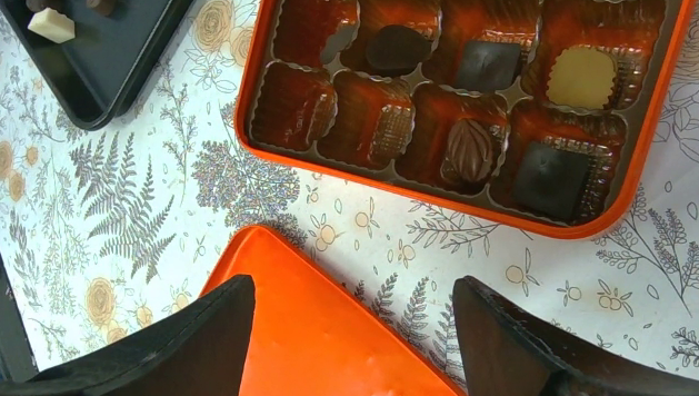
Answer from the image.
**Would you say the point at (x=448, y=271) sits under 9.8cm away from the camera?
A: Yes
B: No**
B

**please estimate depth for the point at (x=308, y=356)
A: 41cm
B: 28cm**
B

**Is the point at (x=48, y=90) at a shallower depth than the point at (x=538, y=88)?
A: Yes
B: No**
B

**Say the depth of the point at (x=696, y=45).
A: 10cm
B: 20cm**
B

**Range to the point at (x=623, y=365)?
A: 4cm
B: 8cm**
B

**For this image, determine the depth of the point at (x=95, y=138).
A: 22cm
B: 41cm**
B

